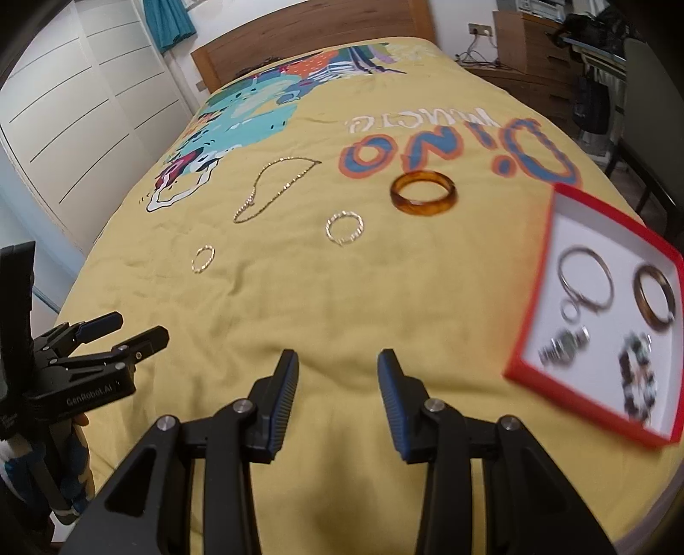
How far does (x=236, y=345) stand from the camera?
217 mm

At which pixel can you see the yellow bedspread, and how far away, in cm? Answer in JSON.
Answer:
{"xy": [342, 308], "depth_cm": 21.1}

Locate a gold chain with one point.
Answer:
(273, 187)

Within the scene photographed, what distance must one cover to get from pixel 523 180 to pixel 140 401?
1.672 feet

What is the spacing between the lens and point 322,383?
186 mm

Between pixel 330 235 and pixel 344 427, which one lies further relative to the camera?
pixel 330 235

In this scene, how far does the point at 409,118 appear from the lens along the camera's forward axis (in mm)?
388

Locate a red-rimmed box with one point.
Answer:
(604,334)

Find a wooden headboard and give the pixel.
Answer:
(307, 39)

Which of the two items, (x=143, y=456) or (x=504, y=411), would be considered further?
(x=504, y=411)

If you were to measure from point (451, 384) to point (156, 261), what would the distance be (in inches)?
16.53

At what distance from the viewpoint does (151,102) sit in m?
1.085

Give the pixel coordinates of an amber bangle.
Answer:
(423,209)

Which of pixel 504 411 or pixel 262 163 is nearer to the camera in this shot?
pixel 504 411

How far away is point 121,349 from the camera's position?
0.125 metres

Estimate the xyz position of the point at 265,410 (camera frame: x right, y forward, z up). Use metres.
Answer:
(-0.023, 0.074, -0.039)

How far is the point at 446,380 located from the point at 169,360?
26.2cm

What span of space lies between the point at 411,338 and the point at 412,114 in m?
0.430

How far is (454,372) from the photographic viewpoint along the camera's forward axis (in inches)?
6.34

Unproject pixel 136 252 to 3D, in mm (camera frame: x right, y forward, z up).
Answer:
(-388, 392, 68)

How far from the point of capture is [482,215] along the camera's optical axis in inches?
8.96

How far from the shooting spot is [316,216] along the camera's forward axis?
0.923 feet
